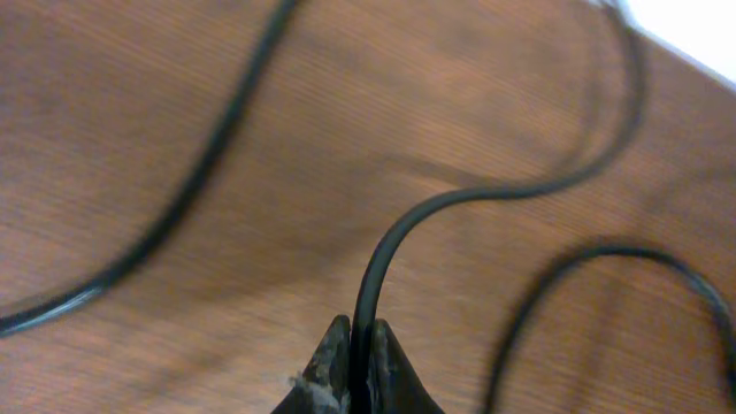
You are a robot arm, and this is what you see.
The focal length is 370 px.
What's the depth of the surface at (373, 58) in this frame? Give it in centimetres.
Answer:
16.7
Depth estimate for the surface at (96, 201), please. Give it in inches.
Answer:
5.0
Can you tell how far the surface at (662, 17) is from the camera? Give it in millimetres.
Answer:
206
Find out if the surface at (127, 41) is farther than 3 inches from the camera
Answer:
yes
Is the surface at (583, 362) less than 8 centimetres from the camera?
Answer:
no
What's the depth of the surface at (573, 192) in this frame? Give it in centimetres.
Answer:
18.4
